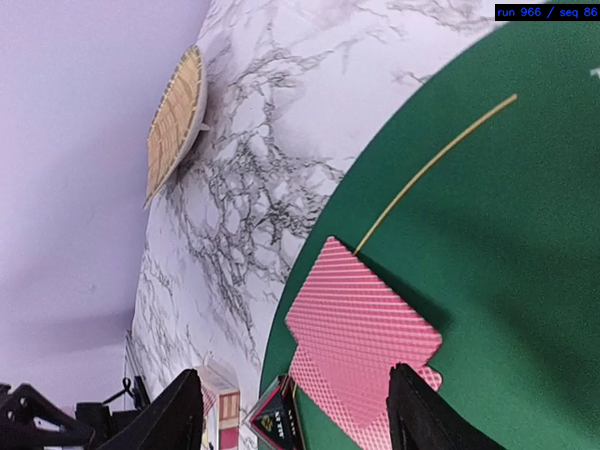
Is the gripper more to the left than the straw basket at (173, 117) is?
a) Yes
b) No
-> b)
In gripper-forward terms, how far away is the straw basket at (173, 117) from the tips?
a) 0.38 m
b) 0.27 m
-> a)
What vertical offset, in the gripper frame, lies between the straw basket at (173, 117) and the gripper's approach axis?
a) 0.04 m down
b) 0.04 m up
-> b)
